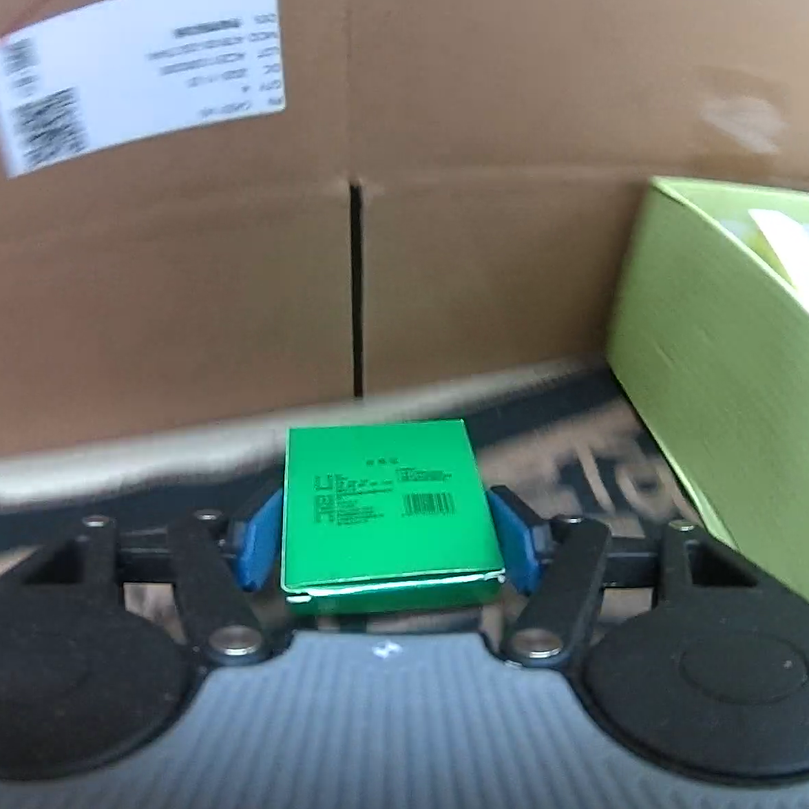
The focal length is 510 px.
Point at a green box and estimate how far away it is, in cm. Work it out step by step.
Position in the image: (390, 526)
Edge pixels: (284, 522), (489, 512)
Apparent size = sqrt((489 - 284)^2 + (522 - 512)^2) = 205 px
True size: about 5.4 cm
Depth = focal length * true size / apparent size = 510 * 5.4 / 205 = 13.4 cm
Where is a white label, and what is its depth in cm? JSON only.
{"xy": [186, 54], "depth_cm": 11.8}
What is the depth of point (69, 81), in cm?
10.9
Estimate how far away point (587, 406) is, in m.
0.202
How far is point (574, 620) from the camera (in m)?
0.063
